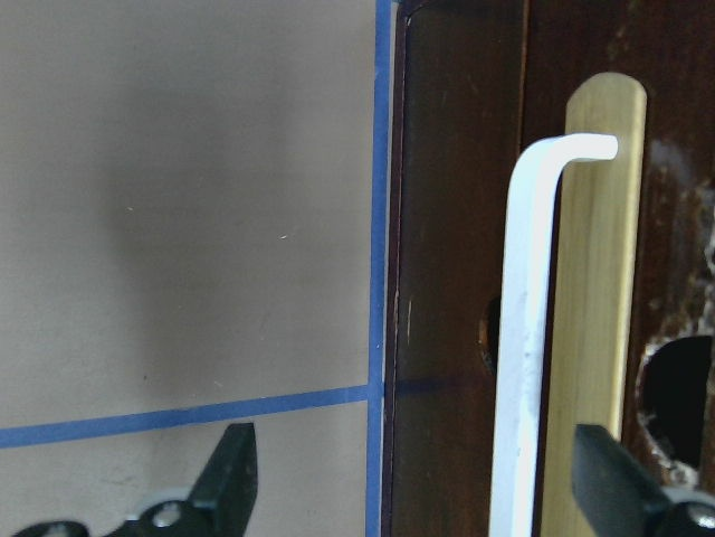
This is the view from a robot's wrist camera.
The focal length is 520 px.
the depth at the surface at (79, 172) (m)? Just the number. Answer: 0.252
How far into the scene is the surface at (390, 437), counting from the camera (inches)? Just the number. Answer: 12.6
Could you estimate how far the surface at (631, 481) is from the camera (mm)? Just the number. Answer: 114
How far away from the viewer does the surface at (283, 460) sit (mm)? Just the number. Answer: 308
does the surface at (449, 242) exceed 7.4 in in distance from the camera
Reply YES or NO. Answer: YES.
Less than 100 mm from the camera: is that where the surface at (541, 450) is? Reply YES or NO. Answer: NO.
